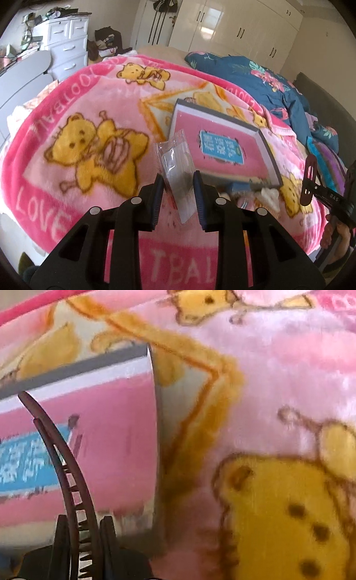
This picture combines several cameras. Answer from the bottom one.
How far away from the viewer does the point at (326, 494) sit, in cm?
Maybe 21.2 centimeters.
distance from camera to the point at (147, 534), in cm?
The camera is 19.0 centimeters from the point at (147, 534).
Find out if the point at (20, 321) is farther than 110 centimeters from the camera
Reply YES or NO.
NO.
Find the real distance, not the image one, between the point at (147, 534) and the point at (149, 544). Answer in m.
Somewhere around 0.015 meters.
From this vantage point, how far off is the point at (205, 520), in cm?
Approximately 22.9 centimeters.
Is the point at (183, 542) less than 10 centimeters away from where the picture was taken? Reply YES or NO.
NO.
